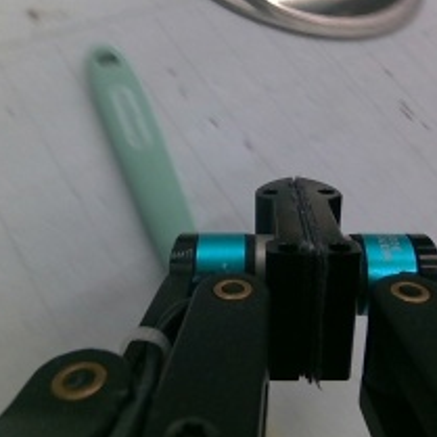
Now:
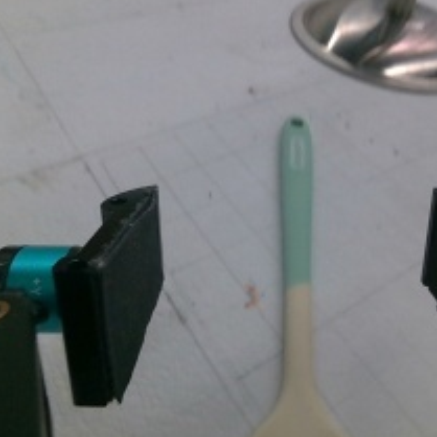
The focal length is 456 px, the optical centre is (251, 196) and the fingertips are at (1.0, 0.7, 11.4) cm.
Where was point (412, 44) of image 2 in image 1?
out of view
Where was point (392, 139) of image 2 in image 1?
[248, 119]
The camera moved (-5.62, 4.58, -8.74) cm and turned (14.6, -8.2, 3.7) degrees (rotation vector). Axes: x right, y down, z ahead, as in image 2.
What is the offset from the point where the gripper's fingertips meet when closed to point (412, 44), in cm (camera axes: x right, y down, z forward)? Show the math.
In image 1: out of view, so can't triangulate
Depth by eye: about 31.9 cm
Right of the camera: about 11.4 cm
Down from the camera: about -10.7 cm
From the fingertips = (right, down, depth) - fingertips = (11.4, -10.7, 31.9) - (1.0, 0.7, 11.4) = (10.4, -11.4, 20.5) cm
Is that point where the fingertips would close? no
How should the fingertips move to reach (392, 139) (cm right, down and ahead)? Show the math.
In image 1: (248, 119)
Lens distortion: small
With the camera's turn undone = (248, 119) rotated by (-14.6, 8.2, -3.7) degrees = (312, 234)
Disparity in y = 234 - 139 = 95 px
Pixels from centre = 234 - 196 = 38 px
Depth = (focal length * move down - pixels from centre * move ahead) / disparity = (456 * 4.58 - 38 * (-8.74)) / 95 = (2088.48 - (-332.12)) / 95 = 2420.6 / 95 = 25.5 cm
Right of the camera = (x - centre x) * depth / focal length = (392 - 251) * 25.5 / 456 = 7.9 cm
Down from the camera = (y - centre y) * depth / focal length = (139 - 196) * 25.5 / 456 = -3.2 cm
From the fingertips = (right, down, depth) - fingertips = (7.9, -3.2, 25.5) - (1.0, 0.7, 11.4) = (6.9, -3.9, 14.1) cm
Is that point where the fingertips would close? no
